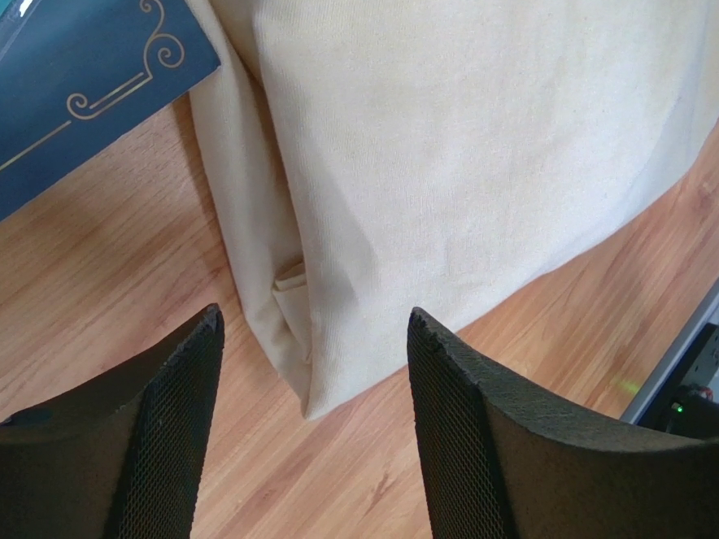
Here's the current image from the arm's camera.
Input: Must the jaws be moved left so they line up with the cream cloth seen at (x=498, y=86)?
Output: no
